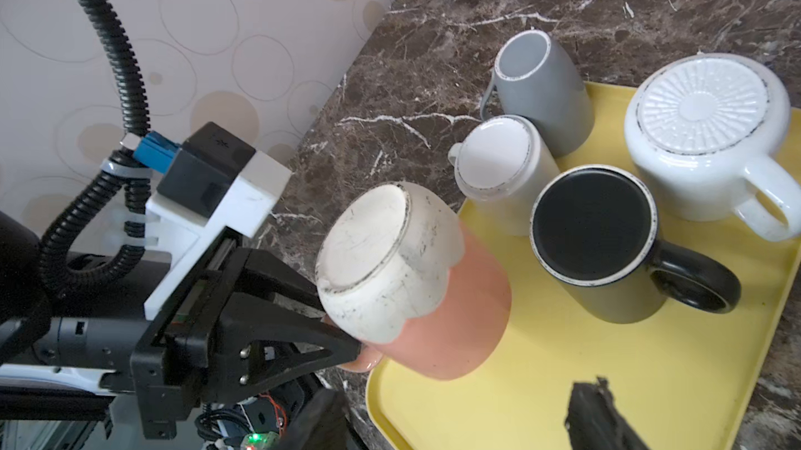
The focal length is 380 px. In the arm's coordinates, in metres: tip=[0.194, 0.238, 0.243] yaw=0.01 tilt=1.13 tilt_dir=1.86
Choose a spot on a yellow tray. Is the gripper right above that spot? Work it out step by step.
Yellow tray: at (478, 435)
Going straight down, the gripper lands at: (622, 434)
Error right in the image ≈ -0.114 m
Error up in the image ≈ 0.002 m
Image right, in the arm's axes = (cos(yaw), sin(yaw)) = (cos(0.01), sin(0.01)) = (1.000, 0.010)
Image up, in the arm's axes = (-sin(yaw), cos(yaw)) = (-0.010, 1.000)
Move = error right · image right + error up · image up = -0.114 · (1.000, 0.010) + 0.002 · (-0.010, 1.000) = (-0.114, 0.001) m
New position = tip + move = (0.194, 0.238) + (-0.114, 0.001) = (0.080, 0.239) m
Length of the move = √((-0.114)² + 0.001²) = 0.114 m
Lined up (within 0.02 m)? 0.114 ≥ 0.02, so no
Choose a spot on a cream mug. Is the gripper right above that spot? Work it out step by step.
Cream mug: at (708, 115)
Going straight down, the gripper lands at: (622, 434)
Error right in the image ≈ 0.106 m
Error up in the image ≈ 0.157 m
Image right, in the arm's axes = (cos(yaw), sin(yaw)) = (cos(0.01), sin(0.01)) = (1.000, 0.010)
Image up, in the arm's axes = (-sin(yaw), cos(yaw)) = (-0.010, 1.000)
Move = error right · image right + error up · image up = 0.106 · (1.000, 0.010) + 0.157 · (-0.010, 1.000) = (0.104, 0.158) m
New position = tip + move = (0.194, 0.238) + (0.104, 0.158) = (0.298, 0.396) m
Length of the move = √(0.104² + 0.158²) = 0.189 m
Lined up (within 0.02 m)? 0.189 ≥ 0.02, so no
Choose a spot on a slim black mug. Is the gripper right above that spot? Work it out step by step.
Slim black mug: at (600, 249)
Going straight down, the gripper lands at: (622, 434)
Error right in the image ≈ 0.025 m (measured in the arm's xy plane; from this camera angle, the point appears left of the landing spot)
Error up in the image ≈ 0.088 m
Image right, in the arm's axes = (cos(yaw), sin(yaw)) = (cos(0.01), sin(0.01)) = (1.000, 0.010)
Image up, in the arm's axes = (-sin(yaw), cos(yaw)) = (-0.010, 1.000)
Move = error right · image right + error up · image up = 0.025 · (1.000, 0.010) + 0.088 · (-0.010, 1.000) = (0.024, 0.088) m
New position = tip + move = (0.194, 0.238) + (0.024, 0.088) = (0.218, 0.326) m
Length of the move = √(0.024² + 0.088²) = 0.091 m
Lined up (within 0.02 m)? 0.091 ≥ 0.02, so no
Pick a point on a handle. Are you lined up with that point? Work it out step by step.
Handle: at (689, 277)
Going straight down, the gripper lands at: (622, 434)
Error right in the image ≈ 0.067 m
Error up in the image ≈ 0.067 m
Image right, in the arm's axes = (cos(yaw), sin(yaw)) = (cos(0.01), sin(0.01)) = (1.000, 0.010)
Image up, in the arm's axes = (-sin(yaw), cos(yaw)) = (-0.010, 1.000)
Move = error right · image right + error up · image up = 0.067 · (1.000, 0.010) + 0.067 · (-0.010, 1.000) = (0.066, 0.068) m
New position = tip + move = (0.194, 0.238) + (0.066, 0.068) = (0.260, 0.306) m
Length of the move = √(0.066² + 0.068²) = 0.095 m
Lined up (within 0.02 m)? 0.095 ≥ 0.02, so no
